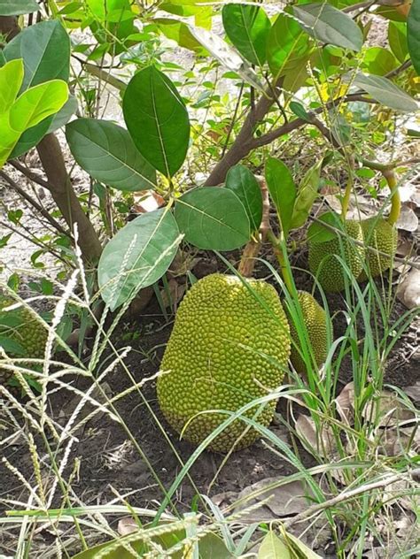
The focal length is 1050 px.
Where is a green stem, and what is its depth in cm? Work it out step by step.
Pixel: (281, 258)
Endpoints: (271, 229), (291, 292)
Apparent size = √((291 - 271)² + (292 - 229)²) = 66 px
Physical size ≈ 13.1 cm
Distance from the camera = focal length · physical size / apparent size = 1050 · 13.1 / 66 = 208.4 cm
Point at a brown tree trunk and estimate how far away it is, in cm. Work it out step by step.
Pixel: (67, 197)
Endpoints: (42, 138), (96, 263)
Apparent size = √((96 - 42)² + (263 - 138)²) = 136 px
Physical size ≈ 27.8 cm
Distance from the camera = focal length · physical size / apparent size = 1050 · 27.8 / 136 = 214.6 cm
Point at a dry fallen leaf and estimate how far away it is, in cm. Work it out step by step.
Pixel: (276, 500)
Endpoints: (235, 508), (312, 495)
Apparent size = √((312 - 235)² + (508 - 495)²) = 78 px
Physical size ≈ 13.9 cm
Distance from the camera = focal length · physical size / apparent size = 1050 · 13.9 / 78 = 187.1 cm
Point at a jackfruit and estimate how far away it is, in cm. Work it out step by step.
Pixel: (224, 358)
Endpoints: (198, 443), (245, 280)
Apparent size = √((245 - 198)² + (443 - 280)²) = 170 px
Physical size ≈ 32.1 cm
Distance from the camera = focal length · physical size / apparent size = 1050 · 32.1 / 170 = 198.3 cm
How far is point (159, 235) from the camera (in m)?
1.808
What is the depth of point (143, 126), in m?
1.822
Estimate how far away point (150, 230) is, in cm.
181.4
